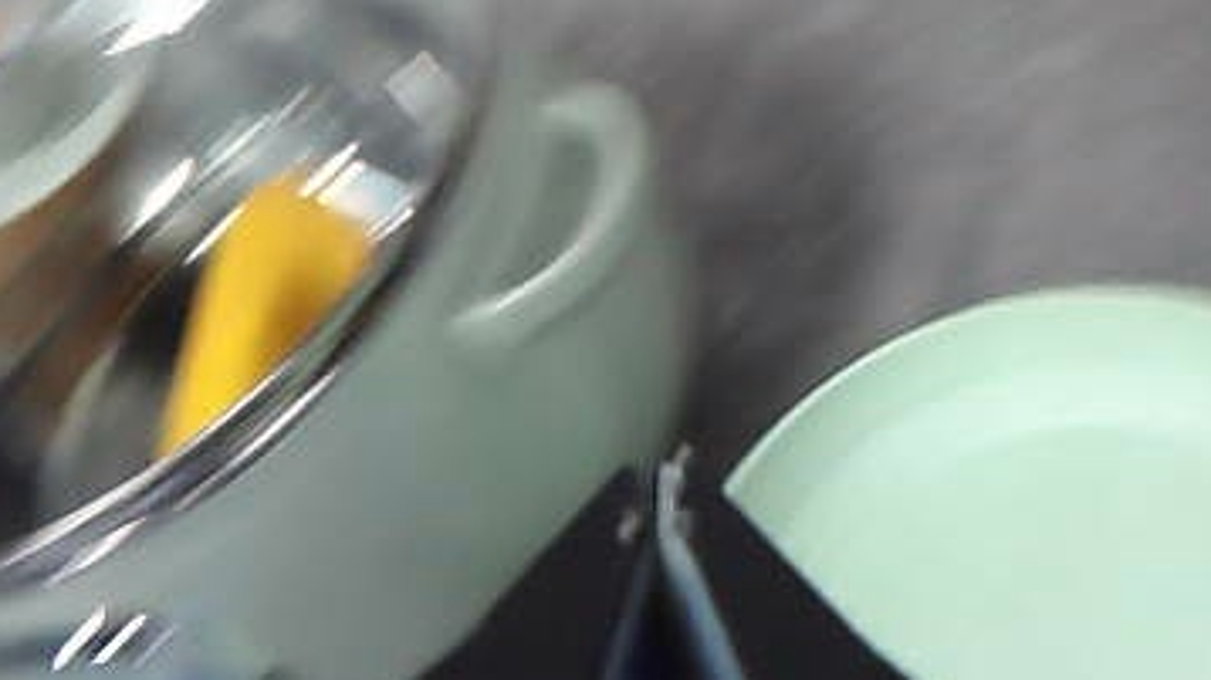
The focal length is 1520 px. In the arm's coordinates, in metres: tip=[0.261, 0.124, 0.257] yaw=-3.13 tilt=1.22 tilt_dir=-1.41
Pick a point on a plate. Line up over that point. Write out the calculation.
Plate: at (1161, 532)
Where the gripper would land: below the picture
Offset right in the picture ≈ 0.039 m
Offset up in the picture ≈ 0.138 m
Picture right, in the arm's axes = (cos(yaw), sin(yaw)) = (cos(-3.13), sin(-3.13)) = (-1.000, -0.012)
Picture up, in the arm's axes = (-sin(yaw), cos(yaw)) = (0.012, -1.000)
Move = offset right × picture right + offset up × picture up = 0.039 × (-1.000, -0.012) + 0.138 × (0.012, -1.000) = (-0.037, -0.138) m
Goal = tip + move = (0.261, 0.124) + (-0.037, -0.138) = (0.224, -0.014) m
Length of the move = √((-0.037)² + (-0.138)²) = 0.143 m
Lined up before the move (within 0.02 m)? 0.143 ≥ 0.02, so no
